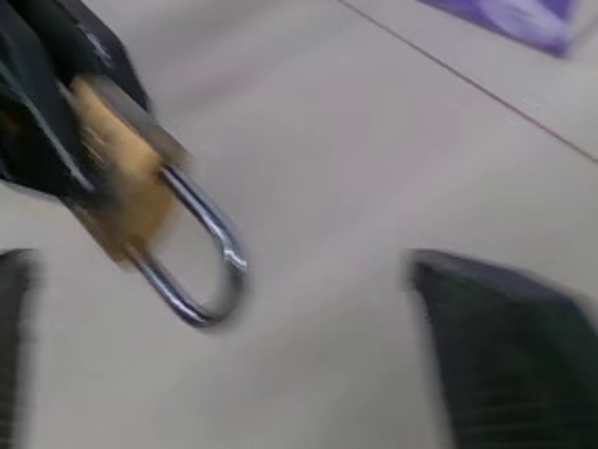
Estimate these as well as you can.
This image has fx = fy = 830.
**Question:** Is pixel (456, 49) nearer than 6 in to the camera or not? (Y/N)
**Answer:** N

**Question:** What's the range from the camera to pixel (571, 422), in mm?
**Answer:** Around 72 mm.

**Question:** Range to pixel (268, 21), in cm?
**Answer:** I'd say 36.5 cm.

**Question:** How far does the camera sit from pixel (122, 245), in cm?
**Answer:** I'd estimate 12.9 cm.

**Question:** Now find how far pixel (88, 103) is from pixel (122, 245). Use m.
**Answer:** Roughly 0.024 m.

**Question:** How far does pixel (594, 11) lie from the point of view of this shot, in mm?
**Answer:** 335 mm from the camera.

